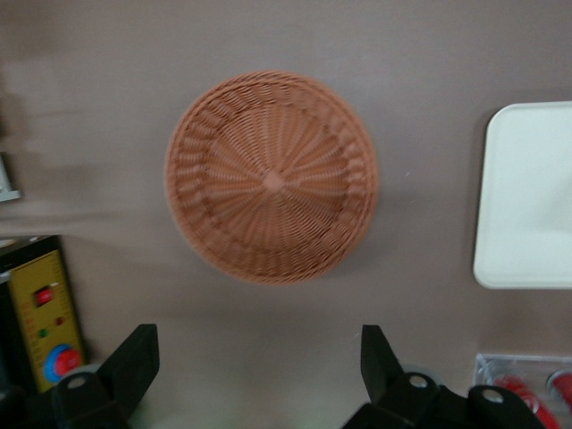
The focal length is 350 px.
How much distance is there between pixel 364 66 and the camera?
475 mm

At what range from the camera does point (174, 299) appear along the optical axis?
0.597 m

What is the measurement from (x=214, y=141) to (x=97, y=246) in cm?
28.0

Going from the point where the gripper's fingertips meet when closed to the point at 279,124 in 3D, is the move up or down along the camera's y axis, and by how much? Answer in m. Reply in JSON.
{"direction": "up", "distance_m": 0.187}

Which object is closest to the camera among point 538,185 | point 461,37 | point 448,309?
point 461,37

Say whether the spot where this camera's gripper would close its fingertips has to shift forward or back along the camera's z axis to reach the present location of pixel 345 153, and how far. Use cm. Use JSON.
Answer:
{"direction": "forward", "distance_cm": 31.8}

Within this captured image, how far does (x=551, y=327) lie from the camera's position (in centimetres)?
54.0

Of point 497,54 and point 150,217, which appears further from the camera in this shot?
point 150,217

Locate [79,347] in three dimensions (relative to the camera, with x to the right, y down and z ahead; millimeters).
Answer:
(-376, 231, 622)

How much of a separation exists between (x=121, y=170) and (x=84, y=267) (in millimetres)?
192

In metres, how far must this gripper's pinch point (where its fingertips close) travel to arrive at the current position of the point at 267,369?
0.497

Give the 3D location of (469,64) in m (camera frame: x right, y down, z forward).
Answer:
(0.243, -0.207, 0.462)

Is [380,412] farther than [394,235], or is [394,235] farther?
[394,235]

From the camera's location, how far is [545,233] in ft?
1.651

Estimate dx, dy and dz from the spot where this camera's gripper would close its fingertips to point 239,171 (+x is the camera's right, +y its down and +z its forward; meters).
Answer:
(-0.062, -0.124, 0.355)

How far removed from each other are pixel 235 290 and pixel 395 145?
1.121 feet

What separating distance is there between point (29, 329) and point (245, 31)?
0.537 meters

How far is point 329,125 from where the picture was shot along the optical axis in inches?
18.88

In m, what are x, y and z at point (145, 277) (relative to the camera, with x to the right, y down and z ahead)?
(-0.245, 0.100, 0.591)

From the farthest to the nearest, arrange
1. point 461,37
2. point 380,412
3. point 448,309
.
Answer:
1. point 448,309
2. point 461,37
3. point 380,412

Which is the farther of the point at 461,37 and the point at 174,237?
the point at 174,237

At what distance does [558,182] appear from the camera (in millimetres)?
485

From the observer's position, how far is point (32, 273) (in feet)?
1.722

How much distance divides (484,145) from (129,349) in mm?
513

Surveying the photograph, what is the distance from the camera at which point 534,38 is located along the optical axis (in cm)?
44.7

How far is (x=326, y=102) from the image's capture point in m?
0.443

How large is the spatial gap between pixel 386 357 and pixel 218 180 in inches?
17.45
